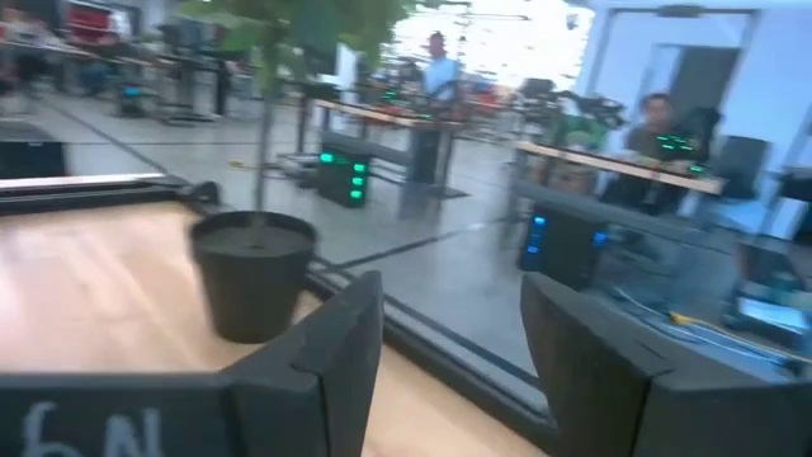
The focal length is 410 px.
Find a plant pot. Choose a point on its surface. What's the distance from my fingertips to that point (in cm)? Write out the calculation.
Where the fingertips would meet: pixel (446, 300), depth ~ 10.9 cm
Plant pot: pixel (251, 274), depth ~ 33.7 cm
Forward = object depth - fingertip depth = 33.7 - 10.9 = 22.8 cm
Right of the fingertips ~ -13.7 cm
Down from the fingertips ~ 1.8 cm
Total distance = sqrt(forward**2 + right**2 + down**2) = sqrt(22.8**2 + (-13.7)**2 + 1.8**2) = 26.7 cm
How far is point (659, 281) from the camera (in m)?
2.846
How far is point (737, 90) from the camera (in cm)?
312.7
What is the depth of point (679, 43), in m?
3.166
